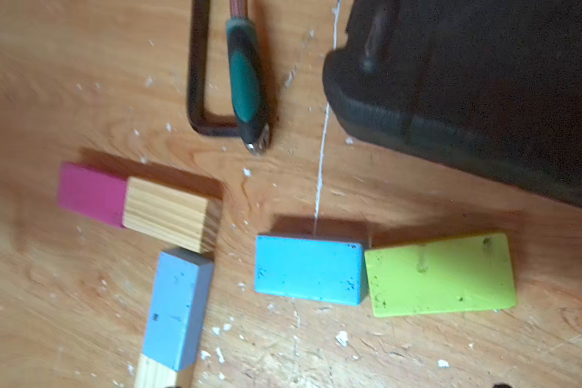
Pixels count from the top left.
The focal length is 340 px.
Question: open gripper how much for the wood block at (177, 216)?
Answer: About 30 mm

